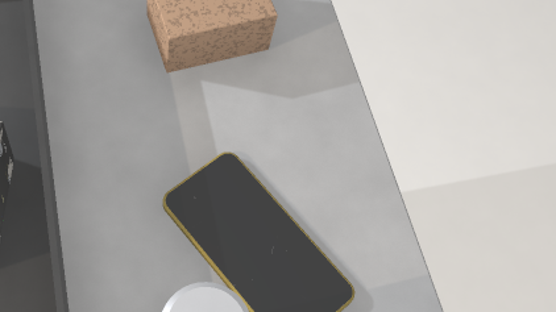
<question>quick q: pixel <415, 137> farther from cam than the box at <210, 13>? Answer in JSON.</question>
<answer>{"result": true}</answer>
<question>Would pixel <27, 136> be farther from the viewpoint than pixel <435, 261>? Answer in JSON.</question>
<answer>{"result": false}</answer>
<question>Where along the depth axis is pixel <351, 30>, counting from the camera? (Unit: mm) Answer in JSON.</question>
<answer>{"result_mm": 1678}</answer>
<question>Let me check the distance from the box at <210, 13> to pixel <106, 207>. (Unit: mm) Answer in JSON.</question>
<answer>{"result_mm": 175}</answer>
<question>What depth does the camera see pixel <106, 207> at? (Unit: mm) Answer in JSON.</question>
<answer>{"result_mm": 617}</answer>
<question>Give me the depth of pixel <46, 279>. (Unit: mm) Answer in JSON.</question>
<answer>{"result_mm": 583}</answer>
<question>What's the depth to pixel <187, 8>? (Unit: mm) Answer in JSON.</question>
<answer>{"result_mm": 642}</answer>
